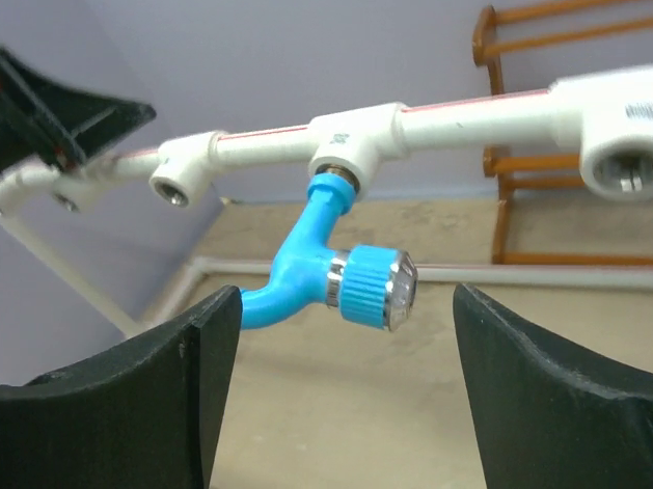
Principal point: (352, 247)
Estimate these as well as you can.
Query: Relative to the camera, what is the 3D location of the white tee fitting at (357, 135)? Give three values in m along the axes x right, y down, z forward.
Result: (0.003, -0.061, 0.246)
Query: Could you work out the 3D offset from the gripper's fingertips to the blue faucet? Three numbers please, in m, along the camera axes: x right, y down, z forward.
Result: (0.005, -0.001, 0.042)
